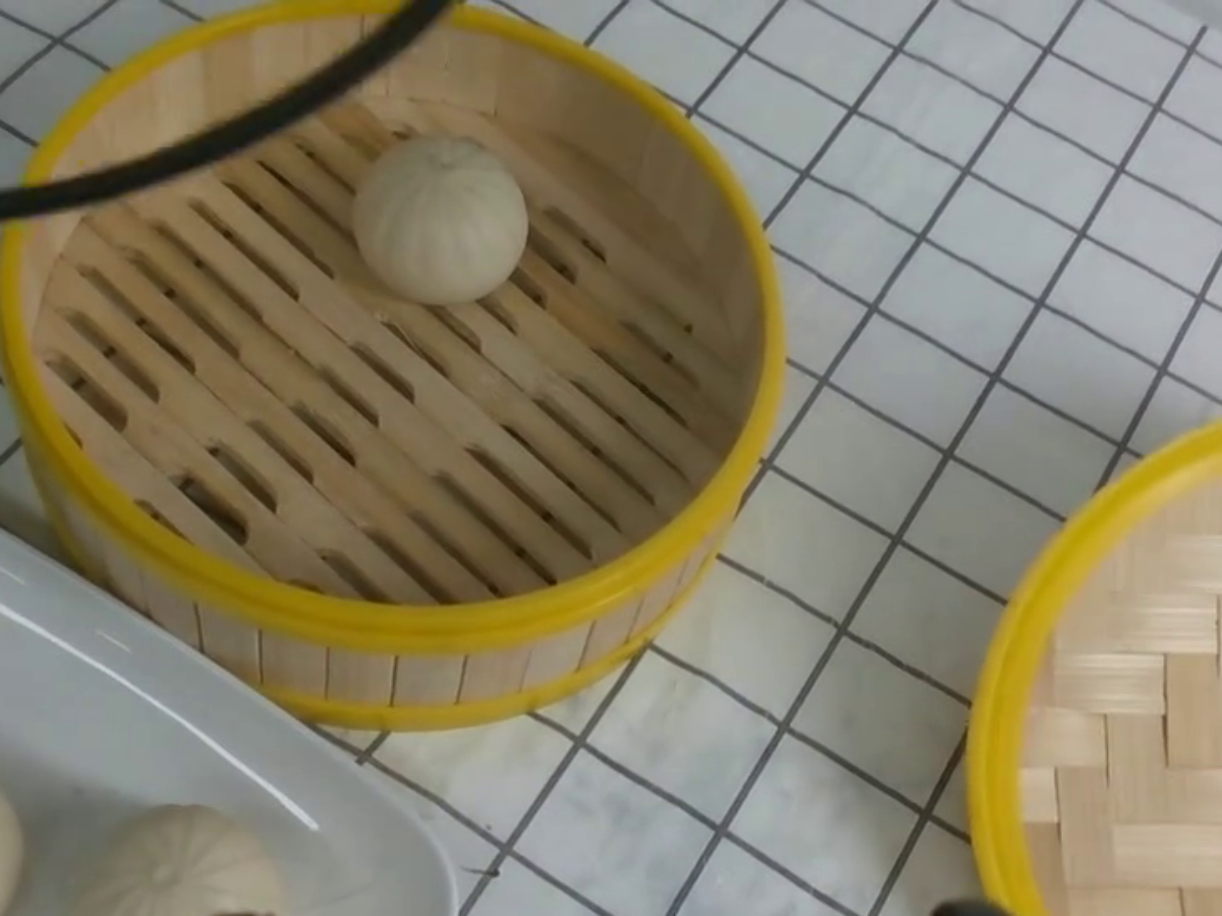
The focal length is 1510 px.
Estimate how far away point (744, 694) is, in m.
0.451
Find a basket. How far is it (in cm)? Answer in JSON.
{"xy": [398, 495], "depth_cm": 43.9}
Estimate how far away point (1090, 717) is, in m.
0.425
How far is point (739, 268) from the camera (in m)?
0.460
